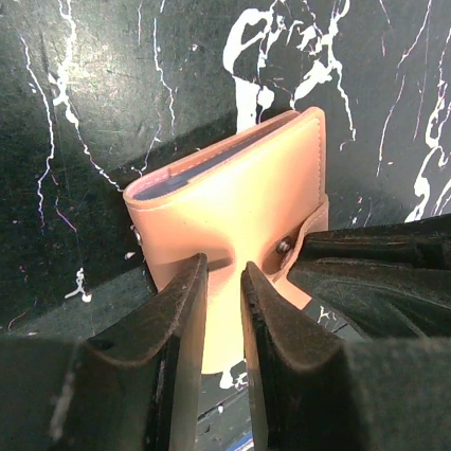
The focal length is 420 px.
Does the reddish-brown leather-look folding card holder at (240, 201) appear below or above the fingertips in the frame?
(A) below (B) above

B

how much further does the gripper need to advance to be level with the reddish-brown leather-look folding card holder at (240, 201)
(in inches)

0.5 in

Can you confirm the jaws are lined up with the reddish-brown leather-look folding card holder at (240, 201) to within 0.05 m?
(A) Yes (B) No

A

